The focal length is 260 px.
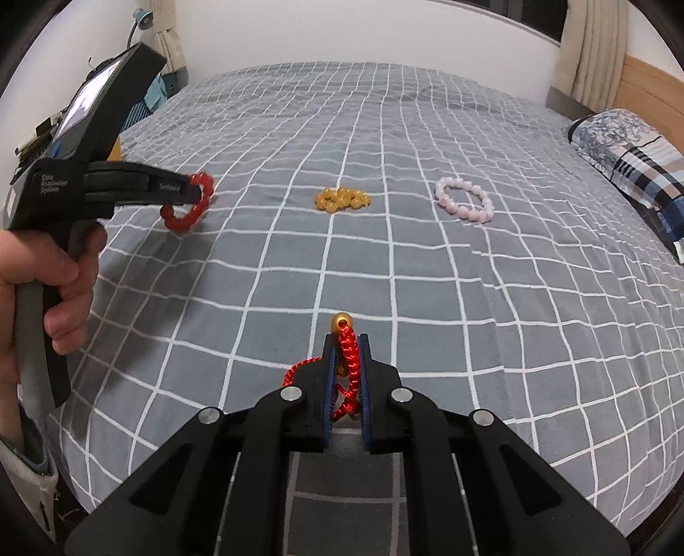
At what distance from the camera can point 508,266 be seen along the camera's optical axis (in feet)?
0.66

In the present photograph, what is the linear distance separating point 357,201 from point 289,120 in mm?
373

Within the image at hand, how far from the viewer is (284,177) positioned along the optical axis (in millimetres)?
272

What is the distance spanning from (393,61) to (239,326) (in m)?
1.14

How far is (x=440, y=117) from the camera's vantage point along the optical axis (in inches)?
21.53

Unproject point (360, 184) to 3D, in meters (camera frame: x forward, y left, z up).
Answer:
(0.268, -0.012, 0.101)

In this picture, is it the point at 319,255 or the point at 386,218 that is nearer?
the point at 319,255

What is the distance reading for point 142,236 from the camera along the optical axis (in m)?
0.21

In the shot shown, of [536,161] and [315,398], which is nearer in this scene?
[315,398]

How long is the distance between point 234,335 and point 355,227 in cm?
13.1

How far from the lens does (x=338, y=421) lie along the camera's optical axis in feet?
0.39

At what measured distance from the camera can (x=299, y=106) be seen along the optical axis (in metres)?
0.56

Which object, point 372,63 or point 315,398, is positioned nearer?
point 315,398

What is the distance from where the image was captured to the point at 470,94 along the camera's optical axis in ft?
2.19

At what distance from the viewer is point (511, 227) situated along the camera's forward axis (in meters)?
0.24

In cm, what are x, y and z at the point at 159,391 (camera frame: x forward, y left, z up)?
(12.2, 11.8, -7.0)

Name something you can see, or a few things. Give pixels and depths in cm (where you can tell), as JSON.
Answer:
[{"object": "red braided cord bracelet", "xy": [349, 364]}, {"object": "bed", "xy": [470, 321], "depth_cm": 16.5}]

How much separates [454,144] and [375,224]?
0.32 meters
